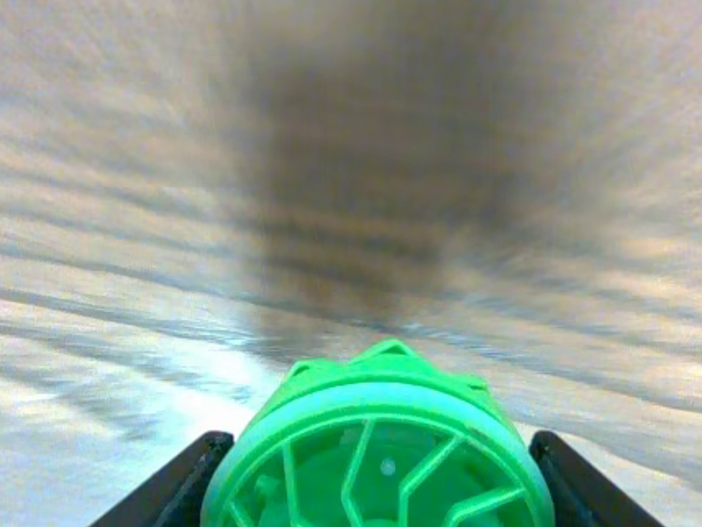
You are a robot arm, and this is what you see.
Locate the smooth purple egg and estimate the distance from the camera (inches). Not in this picture.
Is a round green ribbed toy in the frame? Yes or no? Yes.
